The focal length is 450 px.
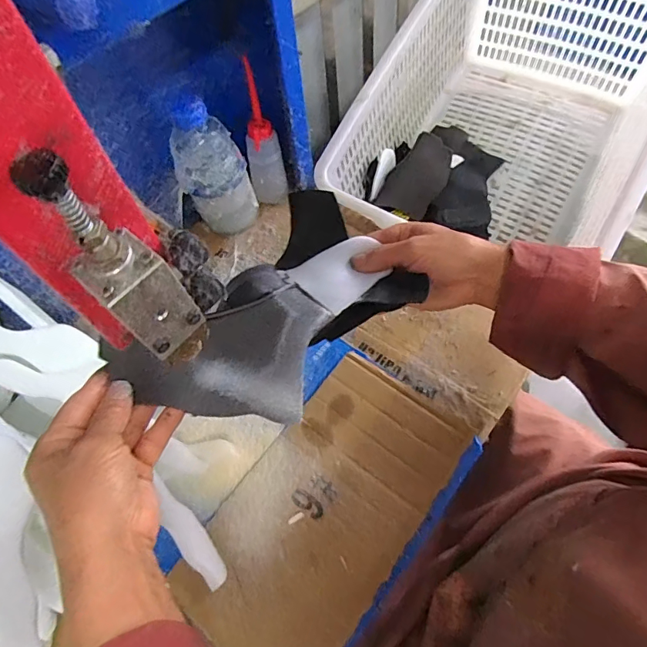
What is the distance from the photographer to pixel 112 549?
0.248 metres

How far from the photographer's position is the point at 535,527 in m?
0.406

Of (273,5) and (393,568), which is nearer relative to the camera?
(393,568)

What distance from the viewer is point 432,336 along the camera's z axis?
0.535 metres

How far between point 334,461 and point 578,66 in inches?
33.68

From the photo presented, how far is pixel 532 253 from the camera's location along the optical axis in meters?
0.366

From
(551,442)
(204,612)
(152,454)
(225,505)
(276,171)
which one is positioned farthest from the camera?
(276,171)

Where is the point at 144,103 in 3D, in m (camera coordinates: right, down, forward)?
(-0.204, -0.251, 0.510)

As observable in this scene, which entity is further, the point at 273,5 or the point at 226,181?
the point at 226,181

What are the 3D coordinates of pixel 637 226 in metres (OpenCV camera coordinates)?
(0.524, -0.163, 0.747)

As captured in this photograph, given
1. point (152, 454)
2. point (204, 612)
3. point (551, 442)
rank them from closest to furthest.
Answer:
point (152, 454), point (204, 612), point (551, 442)

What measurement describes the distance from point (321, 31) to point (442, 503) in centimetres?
71.7

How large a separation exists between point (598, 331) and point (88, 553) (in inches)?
15.15

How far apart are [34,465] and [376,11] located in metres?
0.849

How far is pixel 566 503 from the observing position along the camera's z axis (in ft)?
1.320

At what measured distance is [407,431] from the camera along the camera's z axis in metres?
0.466

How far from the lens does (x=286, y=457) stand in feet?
1.532

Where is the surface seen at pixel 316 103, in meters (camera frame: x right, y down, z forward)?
(-0.012, -0.411, 0.836)

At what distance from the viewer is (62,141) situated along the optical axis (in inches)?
7.24

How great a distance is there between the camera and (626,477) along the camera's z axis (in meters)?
0.422

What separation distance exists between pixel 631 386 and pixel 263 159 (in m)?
0.492

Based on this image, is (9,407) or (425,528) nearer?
(425,528)

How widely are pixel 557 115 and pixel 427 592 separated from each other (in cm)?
85.7
